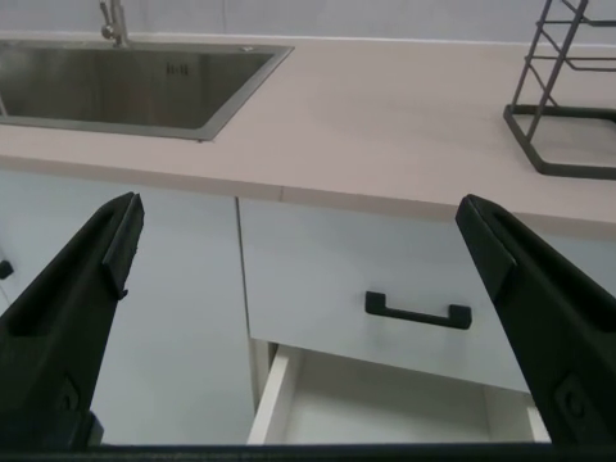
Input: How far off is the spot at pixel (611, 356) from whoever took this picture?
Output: I'd estimate 0.078m.
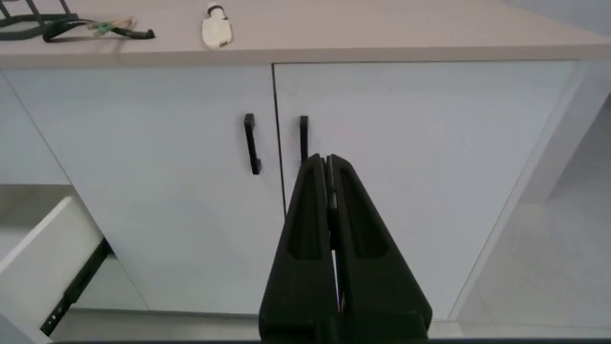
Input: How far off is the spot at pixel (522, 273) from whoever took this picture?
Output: I'd estimate 0.934m.
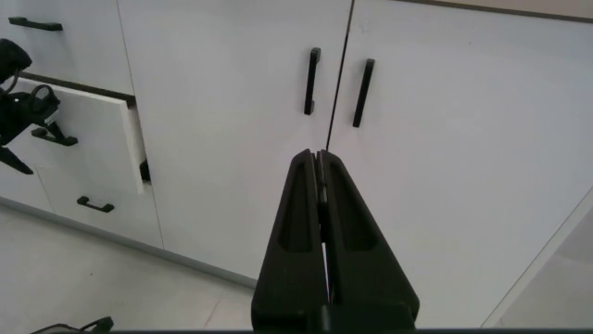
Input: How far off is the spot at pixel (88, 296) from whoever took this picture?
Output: I'd estimate 0.778m.
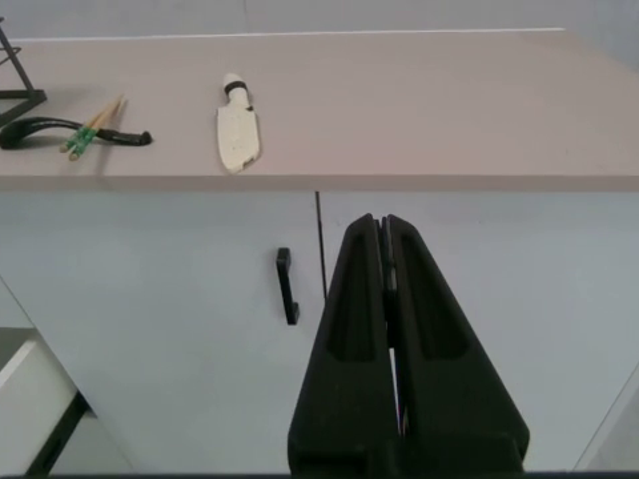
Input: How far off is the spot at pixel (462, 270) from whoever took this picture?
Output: I'd estimate 0.501m.
